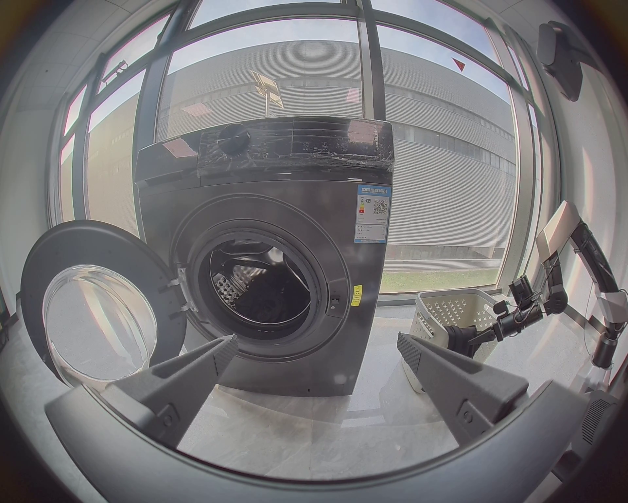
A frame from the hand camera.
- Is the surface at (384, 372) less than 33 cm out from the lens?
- no
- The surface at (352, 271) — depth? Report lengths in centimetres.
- Roughly 34.6 cm.
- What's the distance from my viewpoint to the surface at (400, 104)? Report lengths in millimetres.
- That's 700 mm.
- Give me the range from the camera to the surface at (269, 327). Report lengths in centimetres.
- Roughly 47.8 cm from the viewpoint.
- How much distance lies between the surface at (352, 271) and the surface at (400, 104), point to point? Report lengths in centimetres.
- I get 102.4 cm.
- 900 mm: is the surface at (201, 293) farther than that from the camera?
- no
